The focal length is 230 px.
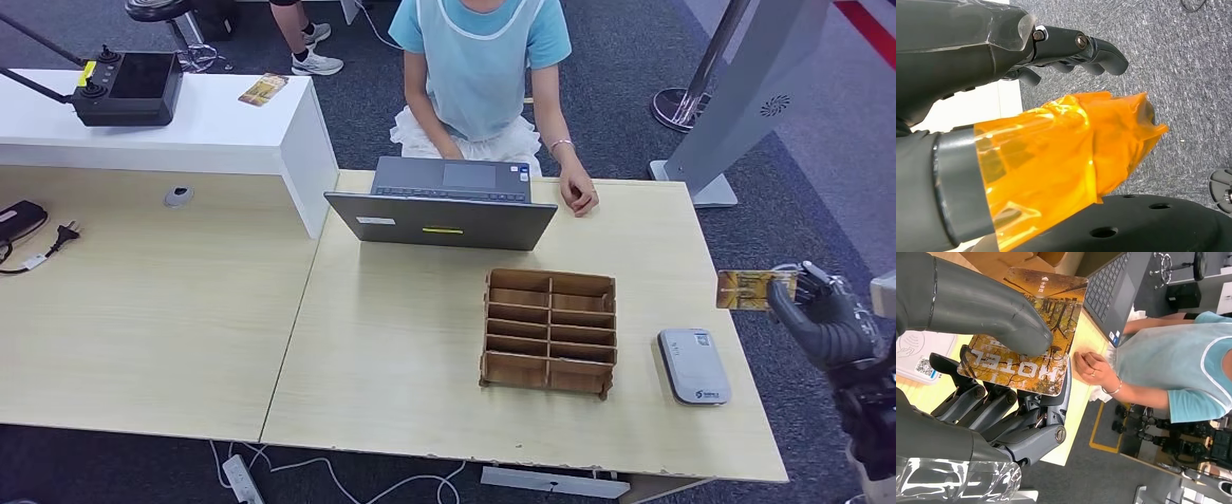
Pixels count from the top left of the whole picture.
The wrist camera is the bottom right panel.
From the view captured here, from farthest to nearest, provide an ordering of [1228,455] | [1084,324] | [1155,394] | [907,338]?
[1228,455], [1155,394], [1084,324], [907,338]

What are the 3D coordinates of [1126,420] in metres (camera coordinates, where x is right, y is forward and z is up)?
(0.677, 2.547, -0.466)

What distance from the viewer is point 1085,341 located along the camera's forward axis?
58.0 centimetres

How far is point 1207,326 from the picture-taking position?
2.816 feet

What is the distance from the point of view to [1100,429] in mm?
2201

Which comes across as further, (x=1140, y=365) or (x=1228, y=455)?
(x=1228, y=455)

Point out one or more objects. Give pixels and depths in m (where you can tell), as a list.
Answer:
- reader (913,353): 0.261 m
- card (1058,305)

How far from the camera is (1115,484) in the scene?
266.5cm

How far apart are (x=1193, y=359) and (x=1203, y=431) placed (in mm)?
1402

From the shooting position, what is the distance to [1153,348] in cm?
89.8

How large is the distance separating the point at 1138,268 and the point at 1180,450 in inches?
70.59

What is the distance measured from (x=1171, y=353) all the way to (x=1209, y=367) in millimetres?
123

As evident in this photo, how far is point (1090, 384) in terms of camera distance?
0.615 meters

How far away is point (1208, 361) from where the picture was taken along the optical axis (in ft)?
2.630

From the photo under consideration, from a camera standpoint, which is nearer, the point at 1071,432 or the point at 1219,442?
the point at 1071,432

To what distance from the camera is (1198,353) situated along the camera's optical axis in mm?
818

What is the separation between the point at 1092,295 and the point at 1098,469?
210.7 cm

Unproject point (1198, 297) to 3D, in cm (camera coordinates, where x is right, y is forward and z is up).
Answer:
(155.5, 277.8, 93.4)
